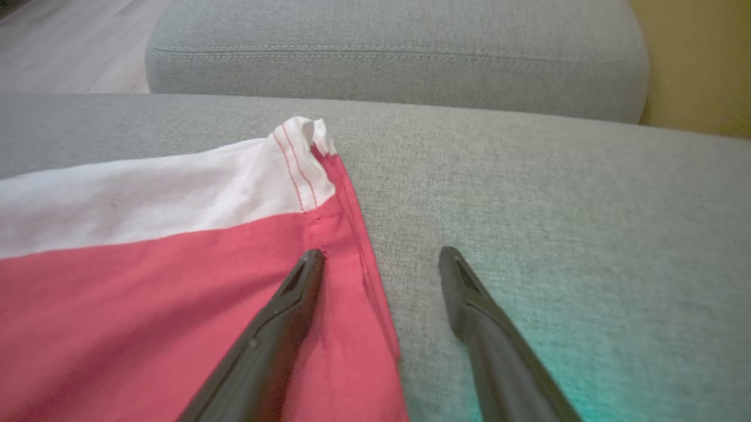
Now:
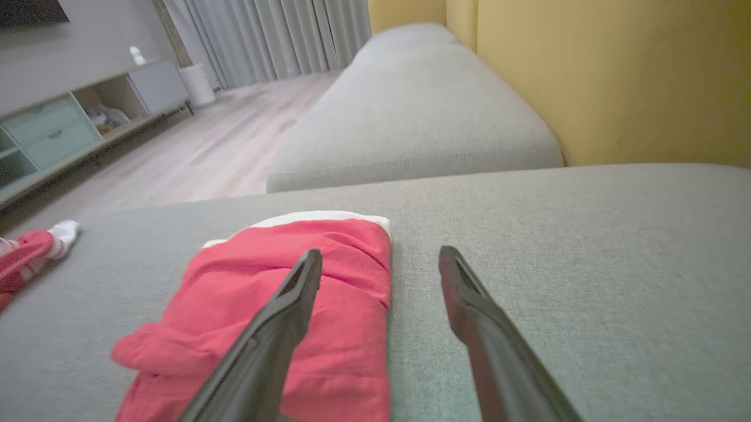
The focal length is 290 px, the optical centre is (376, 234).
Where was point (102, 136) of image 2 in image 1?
out of view
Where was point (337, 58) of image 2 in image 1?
out of view
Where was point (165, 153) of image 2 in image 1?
out of view
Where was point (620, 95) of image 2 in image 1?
out of view
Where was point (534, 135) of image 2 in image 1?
[621, 41]
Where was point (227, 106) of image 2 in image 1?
out of view
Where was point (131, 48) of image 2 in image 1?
out of view
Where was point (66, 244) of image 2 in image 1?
out of view
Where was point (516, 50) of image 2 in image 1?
out of view
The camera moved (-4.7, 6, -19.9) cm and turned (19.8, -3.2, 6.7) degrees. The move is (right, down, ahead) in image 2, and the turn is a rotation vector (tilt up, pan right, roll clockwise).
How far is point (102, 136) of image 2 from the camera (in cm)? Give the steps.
Match in image 1: out of view, so can't triangulate
Depth by eye ≈ 192.2 cm
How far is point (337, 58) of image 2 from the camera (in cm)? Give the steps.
Match in image 1: out of view, so can't triangulate
Depth by eye ≈ 324.7 cm
